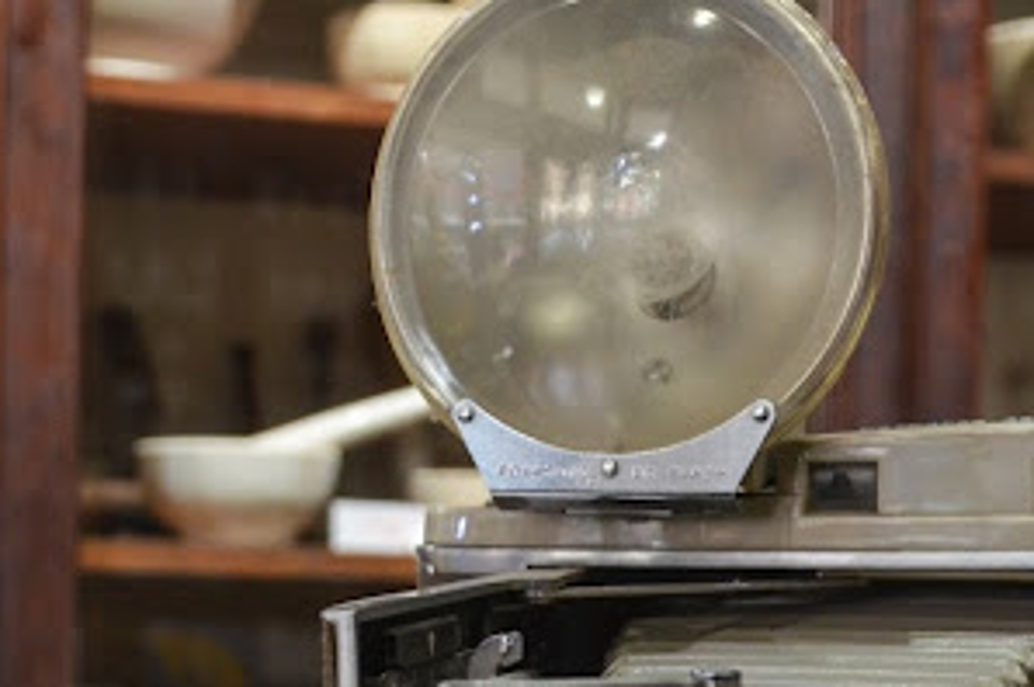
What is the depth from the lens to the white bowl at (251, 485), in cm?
143.5
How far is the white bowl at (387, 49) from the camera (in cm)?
143.3
